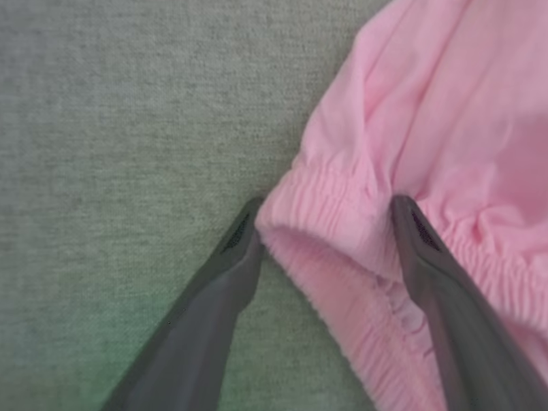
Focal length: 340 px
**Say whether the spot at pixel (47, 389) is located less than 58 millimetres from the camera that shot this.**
no

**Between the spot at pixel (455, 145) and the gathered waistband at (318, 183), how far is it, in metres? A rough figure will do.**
roughly 0.04 metres

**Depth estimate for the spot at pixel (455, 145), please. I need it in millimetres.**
roughly 85 millimetres

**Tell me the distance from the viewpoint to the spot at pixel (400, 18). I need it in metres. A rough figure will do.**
roughly 0.09 metres

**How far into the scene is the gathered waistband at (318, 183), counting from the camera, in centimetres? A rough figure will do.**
roughly 9 centimetres

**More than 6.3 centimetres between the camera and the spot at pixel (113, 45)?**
yes

